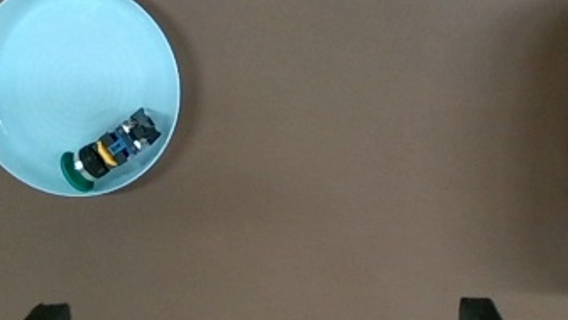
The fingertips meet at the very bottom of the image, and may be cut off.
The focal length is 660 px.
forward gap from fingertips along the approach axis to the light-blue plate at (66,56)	39.9 centimeters
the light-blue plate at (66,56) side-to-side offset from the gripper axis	20.0 centimeters to the left
